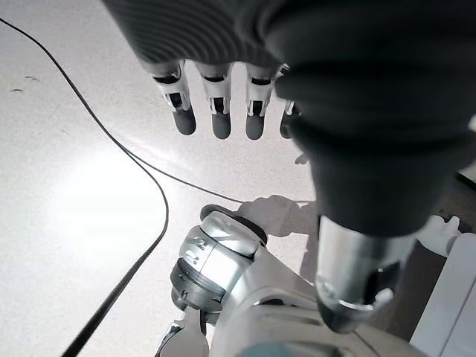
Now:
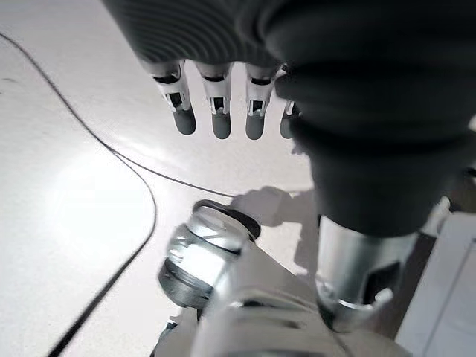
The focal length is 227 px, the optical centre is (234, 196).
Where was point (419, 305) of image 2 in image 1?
[425, 324]
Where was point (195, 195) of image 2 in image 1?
[205, 199]
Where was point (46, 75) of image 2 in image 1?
[67, 75]
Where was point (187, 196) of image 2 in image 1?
[198, 200]
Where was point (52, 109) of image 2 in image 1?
[71, 108]
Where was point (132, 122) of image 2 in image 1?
[148, 125]
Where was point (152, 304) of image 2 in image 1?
[154, 306]
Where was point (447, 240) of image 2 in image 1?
[456, 259]
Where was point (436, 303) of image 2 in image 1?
[443, 323]
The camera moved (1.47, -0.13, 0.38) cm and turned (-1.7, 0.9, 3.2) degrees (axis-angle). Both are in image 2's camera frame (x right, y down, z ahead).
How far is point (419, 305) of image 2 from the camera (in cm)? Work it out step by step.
Match in image 1: (425, 324)
Lens distortion: small
Without the rotation = (425, 324) rotated by (1.7, -0.9, -3.2) degrees = (423, 303)
Shift in x = 423 - 419 = 4 px, too small to triangulate
Depth by eye: about 57.6 cm
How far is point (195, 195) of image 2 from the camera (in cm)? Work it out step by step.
Match in image 1: (205, 199)
Lens distortion: small
Without the rotation = (205, 199) rotated by (1.7, -0.9, -3.2) degrees = (201, 194)
Shift in x = 201 - 195 = 6 px, too small to triangulate
Depth by eye: about 65.2 cm
